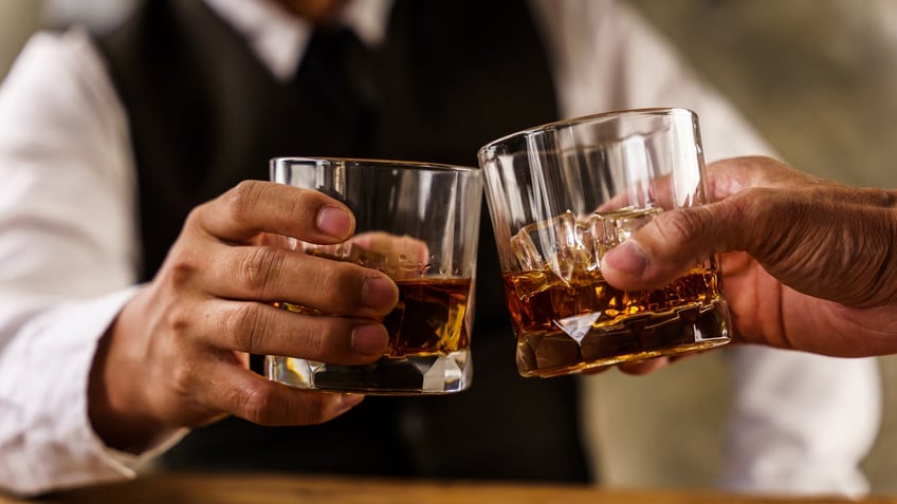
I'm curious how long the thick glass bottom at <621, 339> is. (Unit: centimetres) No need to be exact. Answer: 8 centimeters
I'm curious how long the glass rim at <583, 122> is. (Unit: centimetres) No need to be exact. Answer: 8 centimeters
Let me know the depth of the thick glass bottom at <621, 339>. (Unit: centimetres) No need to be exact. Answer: 47 centimeters
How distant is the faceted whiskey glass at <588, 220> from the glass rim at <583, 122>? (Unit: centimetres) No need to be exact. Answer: 4 centimeters
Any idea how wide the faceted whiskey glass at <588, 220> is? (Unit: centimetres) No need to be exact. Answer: 8 centimeters
